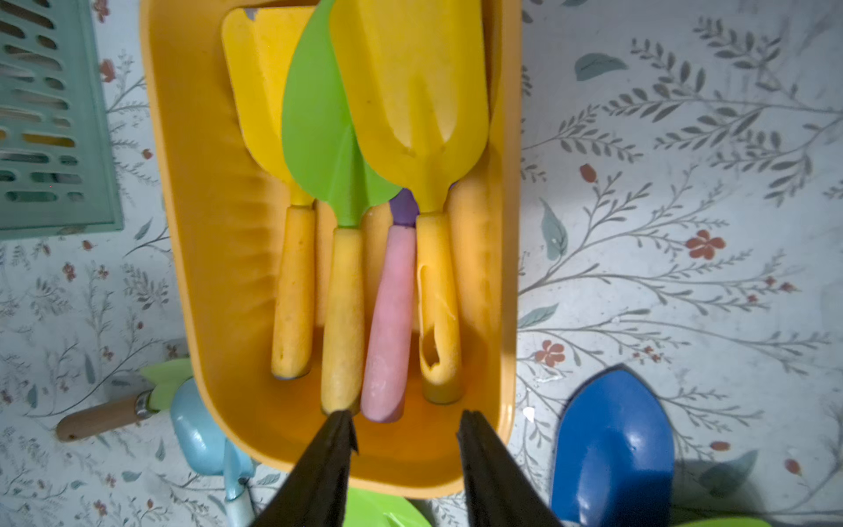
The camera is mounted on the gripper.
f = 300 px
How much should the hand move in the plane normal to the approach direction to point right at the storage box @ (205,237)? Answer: 0.116 m to the left, then 0.023 m up
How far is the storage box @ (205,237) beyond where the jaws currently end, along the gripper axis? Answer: 0.091 m
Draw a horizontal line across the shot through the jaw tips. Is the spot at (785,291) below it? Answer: no
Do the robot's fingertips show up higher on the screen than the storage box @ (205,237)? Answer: no
